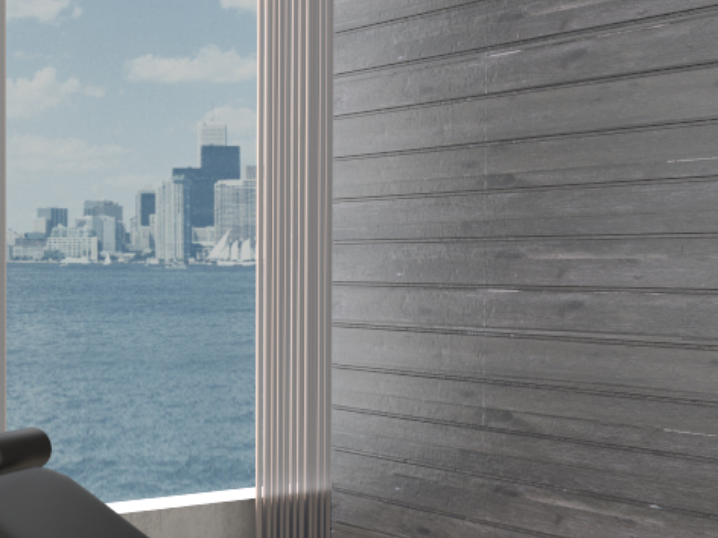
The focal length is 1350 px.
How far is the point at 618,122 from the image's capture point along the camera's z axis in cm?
332

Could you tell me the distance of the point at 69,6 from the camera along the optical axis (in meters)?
32.5

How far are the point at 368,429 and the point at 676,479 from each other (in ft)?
3.53

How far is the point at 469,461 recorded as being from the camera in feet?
12.1

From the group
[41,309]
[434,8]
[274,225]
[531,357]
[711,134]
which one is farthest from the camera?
[41,309]

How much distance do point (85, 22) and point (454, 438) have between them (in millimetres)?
30413

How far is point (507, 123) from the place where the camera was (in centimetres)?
359

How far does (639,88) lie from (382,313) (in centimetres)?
106

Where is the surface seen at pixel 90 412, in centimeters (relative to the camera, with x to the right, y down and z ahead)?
(-659, 354, 3265)

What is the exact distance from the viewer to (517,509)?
356 centimetres

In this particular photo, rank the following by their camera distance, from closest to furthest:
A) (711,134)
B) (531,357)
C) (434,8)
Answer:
(711,134) → (531,357) → (434,8)

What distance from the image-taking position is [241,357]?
1311 inches

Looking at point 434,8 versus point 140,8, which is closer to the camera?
point 434,8

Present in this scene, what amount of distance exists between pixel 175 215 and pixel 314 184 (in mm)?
28690

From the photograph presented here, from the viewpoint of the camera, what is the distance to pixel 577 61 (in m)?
3.41

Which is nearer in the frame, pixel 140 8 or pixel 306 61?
pixel 306 61

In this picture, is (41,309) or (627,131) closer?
(627,131)

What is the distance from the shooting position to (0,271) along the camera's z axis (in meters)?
3.92

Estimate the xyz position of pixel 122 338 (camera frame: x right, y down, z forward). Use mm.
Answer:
(-5814, 1702, 32789)

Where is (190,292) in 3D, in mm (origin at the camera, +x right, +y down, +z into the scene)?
(-4148, 580, 33080)

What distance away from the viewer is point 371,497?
400cm

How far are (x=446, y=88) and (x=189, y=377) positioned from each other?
2984cm

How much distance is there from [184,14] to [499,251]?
30.4 meters
